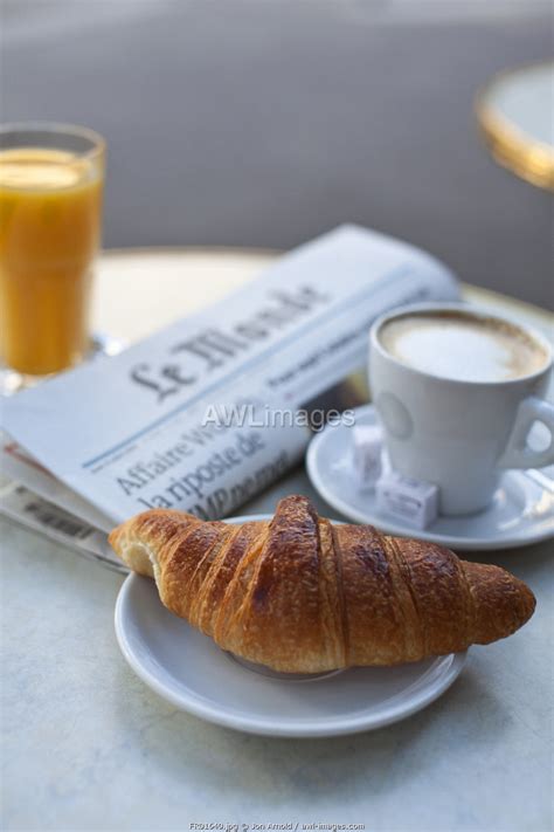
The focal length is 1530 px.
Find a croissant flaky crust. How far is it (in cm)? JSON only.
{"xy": [320, 588], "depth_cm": 58.1}
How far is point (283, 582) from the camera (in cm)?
58.1
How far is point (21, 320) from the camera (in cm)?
86.7
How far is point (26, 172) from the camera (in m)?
0.85
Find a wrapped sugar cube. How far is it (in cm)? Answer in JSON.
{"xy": [407, 499], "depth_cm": 70.0}
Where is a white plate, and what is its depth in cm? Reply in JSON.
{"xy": [263, 687], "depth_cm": 58.8}
